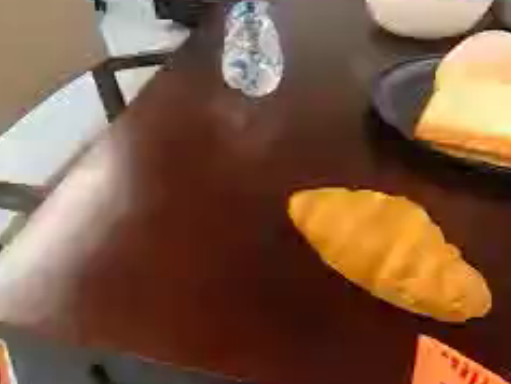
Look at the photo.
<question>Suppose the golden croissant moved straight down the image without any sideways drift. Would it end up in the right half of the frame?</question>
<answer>yes</answer>
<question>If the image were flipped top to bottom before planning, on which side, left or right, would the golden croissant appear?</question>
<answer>right</answer>
